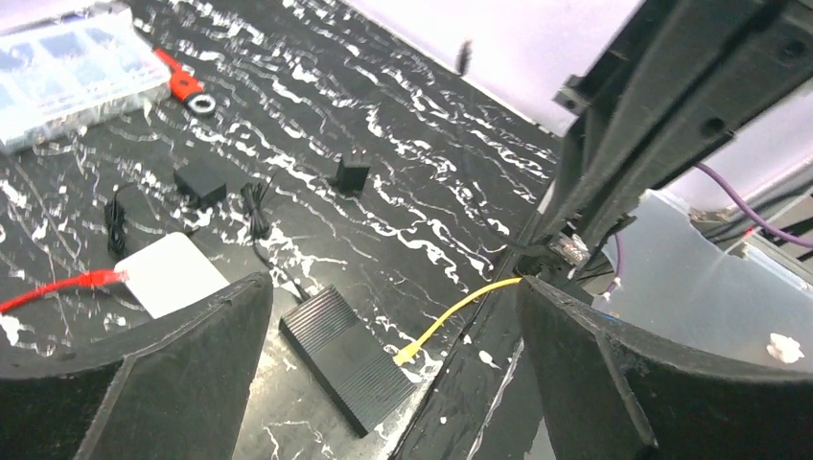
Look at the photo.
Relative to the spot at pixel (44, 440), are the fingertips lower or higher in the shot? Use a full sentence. In the shot, the fingertips appear higher than the spot at pixel (44, 440).
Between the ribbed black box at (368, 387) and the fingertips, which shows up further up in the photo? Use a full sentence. The fingertips are further up in the photo.
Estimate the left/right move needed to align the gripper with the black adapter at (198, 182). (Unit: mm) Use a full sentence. The arm's lateral step to align the jaws with the black adapter at (198, 182) is 225 mm left.
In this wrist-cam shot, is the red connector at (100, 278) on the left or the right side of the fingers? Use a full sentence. For alignment with the red connector at (100, 278), the direction of travel is left.
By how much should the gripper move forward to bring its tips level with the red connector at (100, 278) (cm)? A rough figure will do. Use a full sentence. The axial distance from the jaws to the red connector at (100, 278) is 13 cm.
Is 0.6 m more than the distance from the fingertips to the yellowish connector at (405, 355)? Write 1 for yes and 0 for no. 1
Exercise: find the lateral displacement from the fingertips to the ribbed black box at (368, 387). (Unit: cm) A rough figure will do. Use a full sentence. Compared with the fingertips, the ribbed black box at (368, 387) sits off to the side by 3 cm left.
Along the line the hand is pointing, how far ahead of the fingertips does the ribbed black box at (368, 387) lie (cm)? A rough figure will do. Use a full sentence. The axial distance from the jaws to the ribbed black box at (368, 387) is 6 cm.
